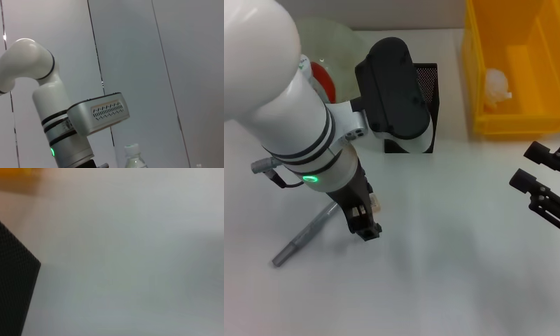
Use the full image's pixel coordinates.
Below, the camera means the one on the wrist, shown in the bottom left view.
viewer distance to the spot at pixel <199, 211> - 261 mm.
the spot at pixel <126, 306> depth value - 239 mm.
distance from camera to the spot at pixel <109, 307> - 240 mm.
the spot at pixel <86, 248> depth value - 257 mm.
the spot at pixel <39, 289> z-depth - 248 mm.
the spot at pixel <164, 282> distance to camera - 243 mm.
camera range to the spot at pixel <206, 235> - 254 mm.
